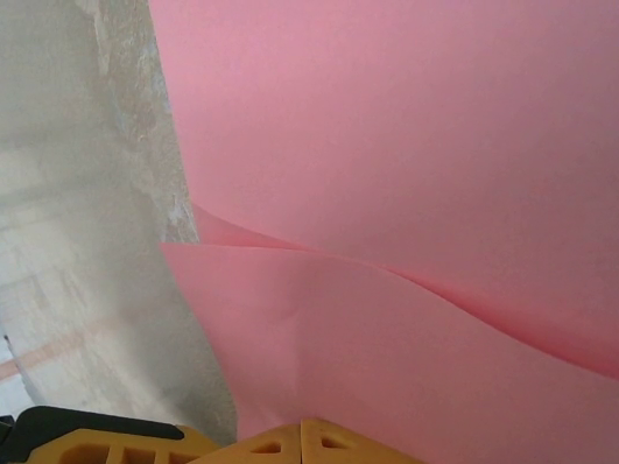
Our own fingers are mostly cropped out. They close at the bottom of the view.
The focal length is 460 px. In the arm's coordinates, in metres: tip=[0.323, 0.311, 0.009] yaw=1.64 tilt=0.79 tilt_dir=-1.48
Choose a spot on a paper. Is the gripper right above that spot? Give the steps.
Paper: at (434, 175)
Going straight down, the gripper lands at: (310, 439)
Gap right in the picture ≈ 0.022 m
Gap up in the picture ≈ 0.060 m
Picture right, in the arm's axes = (cos(yaw), sin(yaw)) = (cos(1.64), sin(1.64)) = (-0.069, 0.998)
Picture up, in the arm's axes = (-sin(yaw), cos(yaw)) = (-0.998, -0.069)
Move = gap right × picture right + gap up × picture up = 0.022 × (-0.069, 0.998) + 0.060 × (-0.998, -0.069) = (-0.061, 0.018) m
New position = tip + move = (0.323, 0.311) + (-0.061, 0.018) = (0.262, 0.329) m
Length of the move = √((-0.061)² + 0.018²) = 0.064 m
Lined up (within 0.02 m)? 0.064 ≥ 0.02, so no
